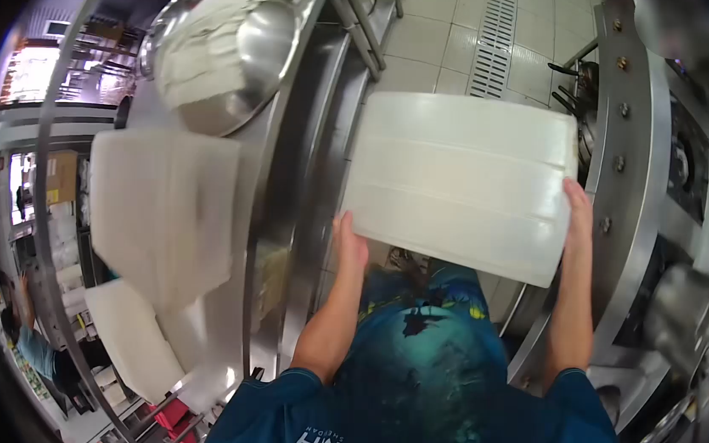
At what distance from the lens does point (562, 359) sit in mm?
270

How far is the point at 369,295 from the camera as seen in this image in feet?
2.21

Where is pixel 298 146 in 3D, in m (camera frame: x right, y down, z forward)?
(-0.175, -0.230, 0.777)

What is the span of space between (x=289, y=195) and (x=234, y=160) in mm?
328

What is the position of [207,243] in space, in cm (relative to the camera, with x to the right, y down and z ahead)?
(-28.5, 4.0, 44.9)

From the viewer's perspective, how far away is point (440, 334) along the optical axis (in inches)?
13.68

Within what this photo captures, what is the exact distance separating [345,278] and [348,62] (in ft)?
3.07

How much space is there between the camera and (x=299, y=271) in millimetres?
1139

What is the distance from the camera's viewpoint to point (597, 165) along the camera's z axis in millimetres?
522

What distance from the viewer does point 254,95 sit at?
463 millimetres

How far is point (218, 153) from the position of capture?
0.42 m

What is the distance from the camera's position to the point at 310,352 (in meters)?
0.39

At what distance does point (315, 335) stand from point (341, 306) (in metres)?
0.07

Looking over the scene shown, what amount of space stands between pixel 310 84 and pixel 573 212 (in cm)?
77.6

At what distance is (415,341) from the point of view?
34.6cm

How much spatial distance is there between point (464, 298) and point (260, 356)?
885 millimetres

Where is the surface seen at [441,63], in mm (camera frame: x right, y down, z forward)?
(428, -810, 1102)
